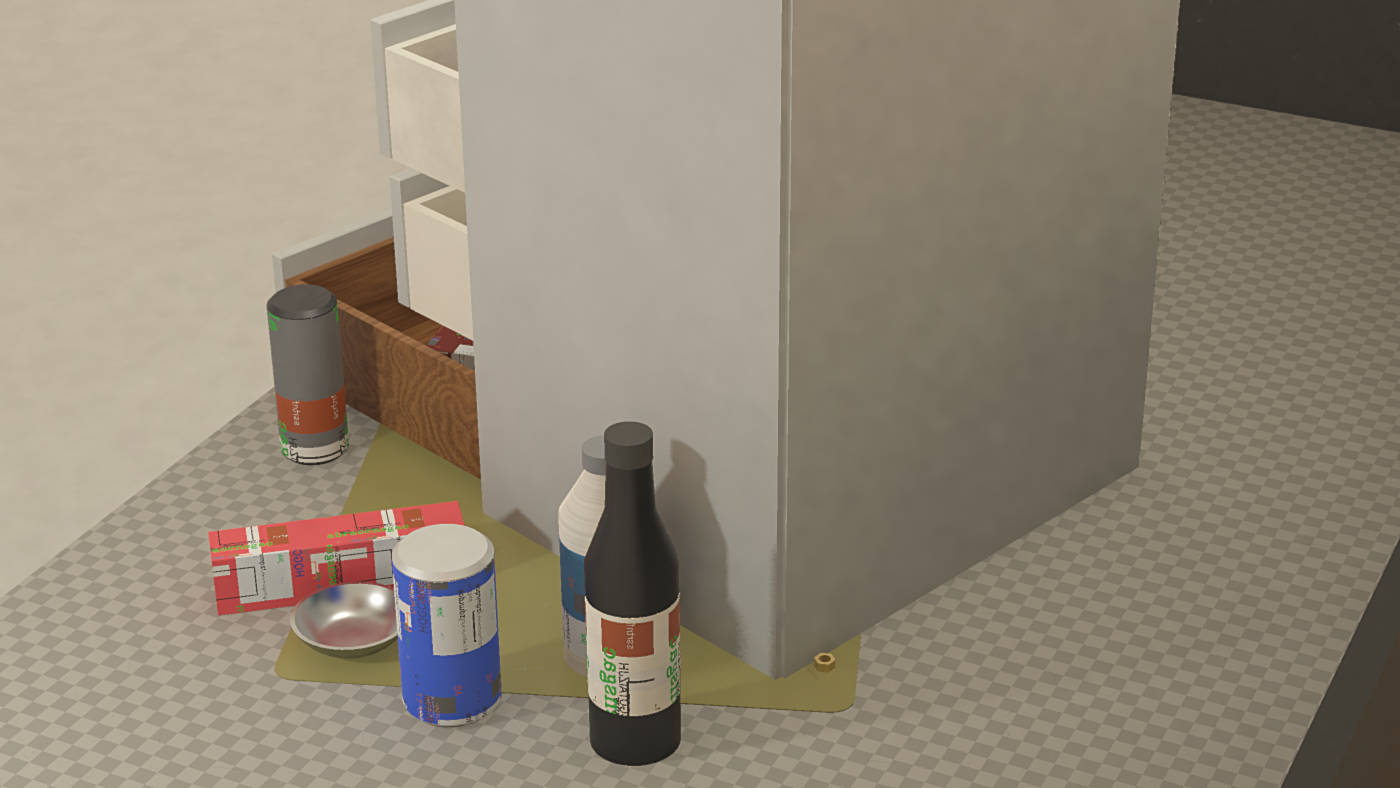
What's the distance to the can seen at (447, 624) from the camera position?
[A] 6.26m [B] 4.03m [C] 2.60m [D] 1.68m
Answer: D
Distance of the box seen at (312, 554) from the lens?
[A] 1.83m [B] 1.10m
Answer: A
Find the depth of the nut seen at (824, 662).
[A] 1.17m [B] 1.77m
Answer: B
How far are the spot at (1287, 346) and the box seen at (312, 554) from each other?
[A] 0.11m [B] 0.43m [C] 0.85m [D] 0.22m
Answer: C
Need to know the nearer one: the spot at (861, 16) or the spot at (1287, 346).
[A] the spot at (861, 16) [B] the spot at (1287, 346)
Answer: A
